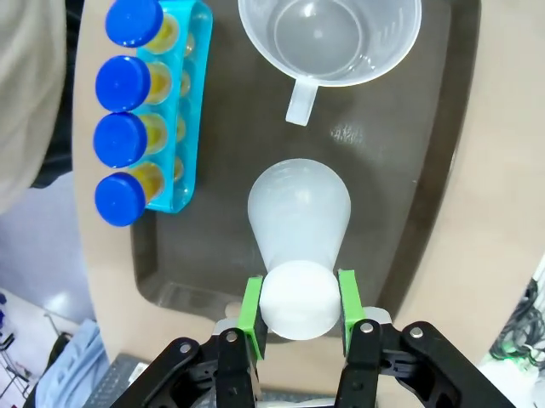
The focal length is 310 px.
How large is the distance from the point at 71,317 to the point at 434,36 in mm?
2272

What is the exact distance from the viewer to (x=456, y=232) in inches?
11.66

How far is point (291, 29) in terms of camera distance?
23.1 centimetres

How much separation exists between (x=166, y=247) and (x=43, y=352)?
108.78 inches

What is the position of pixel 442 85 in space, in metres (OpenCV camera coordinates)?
(0.152, -0.112, 0.237)

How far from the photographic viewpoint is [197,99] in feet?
0.800

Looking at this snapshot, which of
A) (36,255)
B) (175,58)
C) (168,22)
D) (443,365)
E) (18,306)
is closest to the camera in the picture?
(443,365)

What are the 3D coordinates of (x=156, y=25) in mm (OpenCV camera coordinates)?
(-67, -103, 143)

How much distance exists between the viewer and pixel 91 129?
277 mm

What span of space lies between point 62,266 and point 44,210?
0.361 m

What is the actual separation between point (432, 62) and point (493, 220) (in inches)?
7.39

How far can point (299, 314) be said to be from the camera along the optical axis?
0.416 feet

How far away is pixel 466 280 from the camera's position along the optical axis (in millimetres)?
318

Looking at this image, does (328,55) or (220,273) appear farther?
(220,273)

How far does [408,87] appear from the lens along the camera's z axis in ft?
0.795

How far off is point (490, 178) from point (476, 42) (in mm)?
145

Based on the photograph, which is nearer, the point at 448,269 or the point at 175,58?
the point at 175,58

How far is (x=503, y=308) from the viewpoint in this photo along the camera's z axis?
0.334 m

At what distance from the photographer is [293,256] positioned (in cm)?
14.6

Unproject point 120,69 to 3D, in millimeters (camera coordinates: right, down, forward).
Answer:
(-87, -78, 146)

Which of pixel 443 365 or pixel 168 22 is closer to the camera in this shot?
pixel 443 365

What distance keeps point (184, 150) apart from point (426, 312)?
330mm

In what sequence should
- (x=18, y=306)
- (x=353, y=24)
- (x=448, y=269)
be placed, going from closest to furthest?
(x=353, y=24) < (x=448, y=269) < (x=18, y=306)
